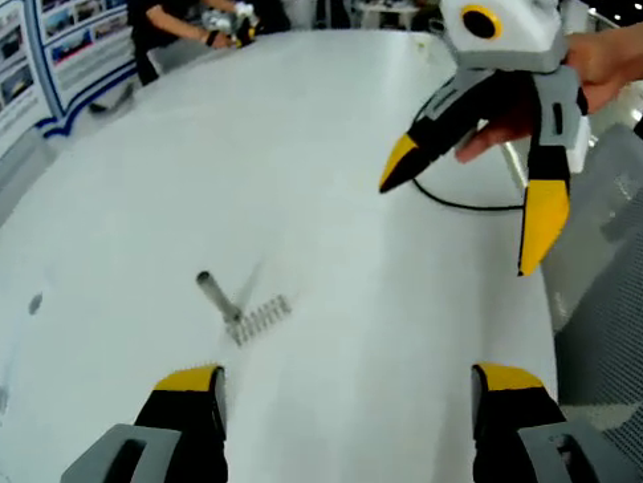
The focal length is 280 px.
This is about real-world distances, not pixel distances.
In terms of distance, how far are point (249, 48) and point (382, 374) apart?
4.175ft

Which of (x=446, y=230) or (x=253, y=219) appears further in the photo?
(x=253, y=219)

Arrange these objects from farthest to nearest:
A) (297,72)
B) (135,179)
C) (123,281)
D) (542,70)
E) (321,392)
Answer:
(297,72) > (135,179) > (123,281) > (321,392) > (542,70)

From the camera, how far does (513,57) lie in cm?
11.3

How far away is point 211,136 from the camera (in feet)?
1.383

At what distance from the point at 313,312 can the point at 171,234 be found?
185mm

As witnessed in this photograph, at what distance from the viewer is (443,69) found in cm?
59.9

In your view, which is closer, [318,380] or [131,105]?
[318,380]

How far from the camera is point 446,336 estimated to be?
18.5 centimetres

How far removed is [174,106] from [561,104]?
734mm

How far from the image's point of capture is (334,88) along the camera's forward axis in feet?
1.667

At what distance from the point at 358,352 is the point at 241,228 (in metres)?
0.164

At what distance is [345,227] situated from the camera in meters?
0.262

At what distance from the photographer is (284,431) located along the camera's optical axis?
0.505 feet

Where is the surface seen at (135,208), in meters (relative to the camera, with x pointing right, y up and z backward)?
(-0.252, 0.042, -0.320)

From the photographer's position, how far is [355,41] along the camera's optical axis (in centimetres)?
86.9

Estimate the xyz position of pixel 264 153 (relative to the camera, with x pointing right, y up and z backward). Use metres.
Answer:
(-0.078, 0.118, -0.363)

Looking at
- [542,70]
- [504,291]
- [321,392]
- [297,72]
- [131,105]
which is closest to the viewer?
[542,70]

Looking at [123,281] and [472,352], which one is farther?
[123,281]

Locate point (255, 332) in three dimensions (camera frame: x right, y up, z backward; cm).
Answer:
(-5.1, -6.9, -20.3)

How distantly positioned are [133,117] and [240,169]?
0.552 meters

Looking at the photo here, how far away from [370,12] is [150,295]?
16.800 ft

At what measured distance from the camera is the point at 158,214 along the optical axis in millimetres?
306
